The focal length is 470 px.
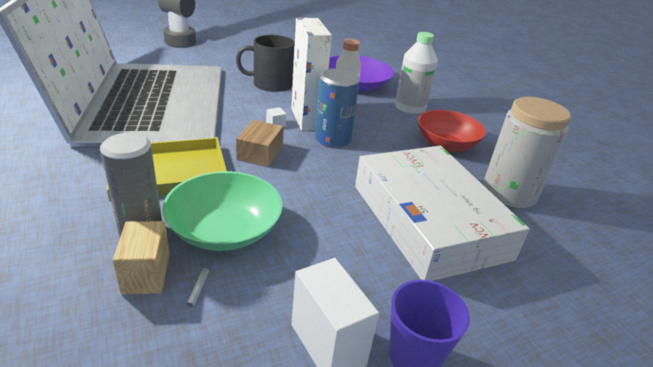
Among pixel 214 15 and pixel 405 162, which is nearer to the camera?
pixel 405 162

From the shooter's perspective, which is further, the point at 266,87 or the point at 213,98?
the point at 266,87

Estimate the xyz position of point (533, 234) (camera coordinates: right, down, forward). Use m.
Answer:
(0.296, 0.074, 0.668)

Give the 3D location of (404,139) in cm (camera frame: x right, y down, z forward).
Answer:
(14.5, -8.2, 86.5)

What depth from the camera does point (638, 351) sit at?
0.516m

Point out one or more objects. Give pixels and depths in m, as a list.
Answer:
- block (142, 258): 0.489 m
- box (333, 316): 0.414 m
- laptop (103, 84): 0.904 m

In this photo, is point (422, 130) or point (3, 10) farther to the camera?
point (422, 130)

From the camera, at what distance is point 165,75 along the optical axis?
38.20 inches

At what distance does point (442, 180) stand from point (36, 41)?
24.73 inches

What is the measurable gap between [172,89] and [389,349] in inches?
26.40

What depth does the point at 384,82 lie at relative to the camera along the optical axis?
3.276ft

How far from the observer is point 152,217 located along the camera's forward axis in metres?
0.564

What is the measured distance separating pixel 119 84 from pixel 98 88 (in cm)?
4.6

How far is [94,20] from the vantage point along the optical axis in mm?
923

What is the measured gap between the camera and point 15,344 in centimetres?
45.4

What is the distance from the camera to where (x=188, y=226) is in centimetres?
60.3

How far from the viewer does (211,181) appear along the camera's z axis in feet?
2.127

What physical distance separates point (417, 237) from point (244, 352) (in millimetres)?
241
